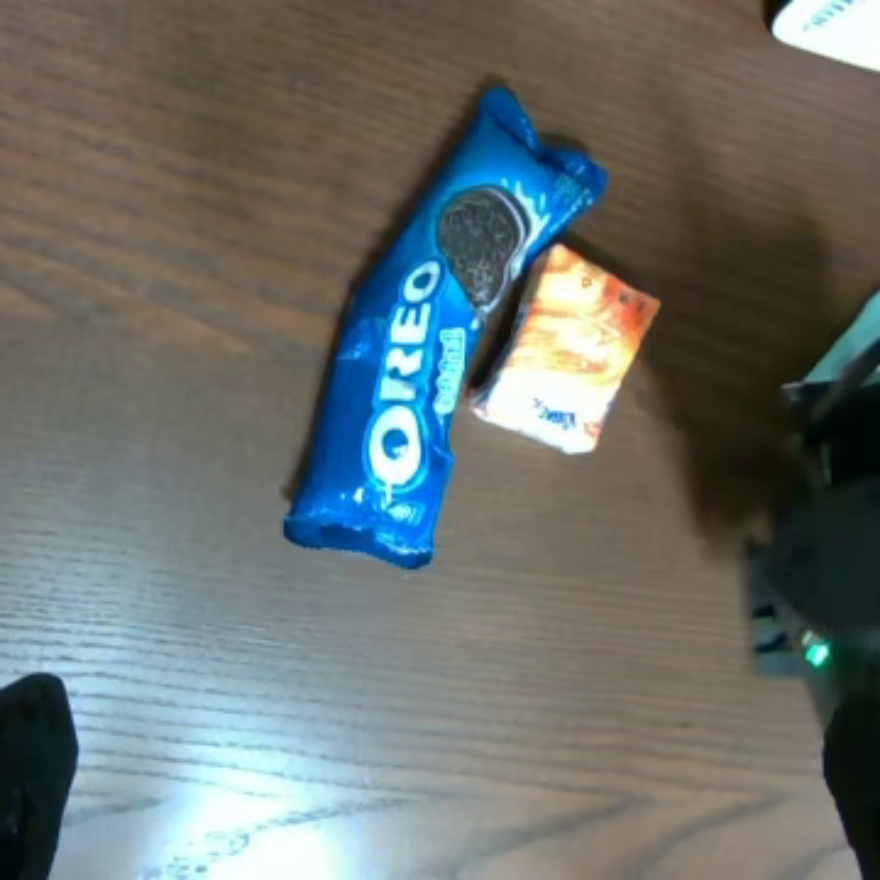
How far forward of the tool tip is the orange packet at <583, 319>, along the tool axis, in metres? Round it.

0.23 metres.

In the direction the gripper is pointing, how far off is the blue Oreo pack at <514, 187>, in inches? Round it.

About 10 inches.

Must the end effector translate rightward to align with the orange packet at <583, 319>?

Yep.

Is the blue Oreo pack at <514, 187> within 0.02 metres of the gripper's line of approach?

Nope.

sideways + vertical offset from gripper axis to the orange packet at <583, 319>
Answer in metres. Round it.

Right 0.05 metres, down 0.02 metres.

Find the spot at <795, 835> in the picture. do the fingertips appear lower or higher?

Higher.

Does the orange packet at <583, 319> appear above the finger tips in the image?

Yep.

